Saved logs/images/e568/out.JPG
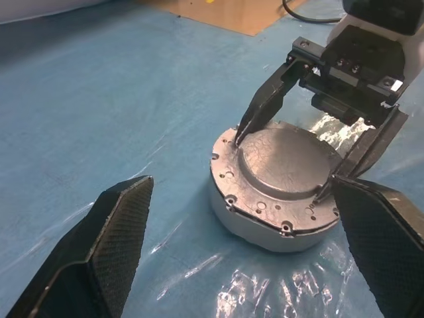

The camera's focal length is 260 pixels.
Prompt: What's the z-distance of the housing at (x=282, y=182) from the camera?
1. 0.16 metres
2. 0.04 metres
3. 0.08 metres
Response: 1

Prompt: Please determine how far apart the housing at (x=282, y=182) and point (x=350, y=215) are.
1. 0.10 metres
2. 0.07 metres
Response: 2

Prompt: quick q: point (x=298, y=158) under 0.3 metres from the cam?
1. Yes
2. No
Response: 1

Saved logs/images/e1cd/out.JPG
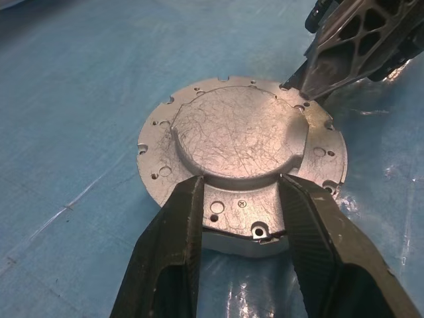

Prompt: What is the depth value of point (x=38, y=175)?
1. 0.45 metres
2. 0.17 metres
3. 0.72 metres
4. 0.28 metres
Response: 2

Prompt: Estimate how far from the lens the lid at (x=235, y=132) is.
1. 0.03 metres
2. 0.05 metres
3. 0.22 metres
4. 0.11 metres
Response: 4

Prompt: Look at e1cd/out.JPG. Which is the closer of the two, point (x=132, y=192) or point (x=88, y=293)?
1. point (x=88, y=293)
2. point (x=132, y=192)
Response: 1

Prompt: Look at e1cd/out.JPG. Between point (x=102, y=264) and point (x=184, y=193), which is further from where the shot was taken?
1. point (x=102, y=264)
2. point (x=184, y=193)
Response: 1

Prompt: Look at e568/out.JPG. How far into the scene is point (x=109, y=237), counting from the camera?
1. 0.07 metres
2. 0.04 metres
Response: 1

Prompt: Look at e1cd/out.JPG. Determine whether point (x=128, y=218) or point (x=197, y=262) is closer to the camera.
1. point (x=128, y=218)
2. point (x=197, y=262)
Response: 2

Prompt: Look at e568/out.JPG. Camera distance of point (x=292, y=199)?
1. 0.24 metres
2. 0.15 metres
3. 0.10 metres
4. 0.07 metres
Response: 2

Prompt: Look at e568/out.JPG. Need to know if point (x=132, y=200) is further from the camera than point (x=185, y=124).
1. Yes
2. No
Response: 2

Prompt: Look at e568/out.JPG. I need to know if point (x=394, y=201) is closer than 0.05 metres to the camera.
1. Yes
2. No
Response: 2

